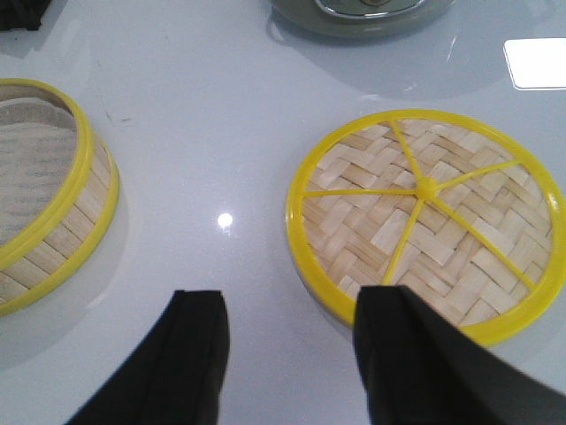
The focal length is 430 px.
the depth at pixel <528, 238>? 12.9 in
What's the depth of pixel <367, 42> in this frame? 19.8 in
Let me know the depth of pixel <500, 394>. 2.7 in
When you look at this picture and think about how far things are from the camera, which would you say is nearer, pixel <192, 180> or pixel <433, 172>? Pixel <433, 172>
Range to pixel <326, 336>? 13.0 in
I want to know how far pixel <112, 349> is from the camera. 13.3 in
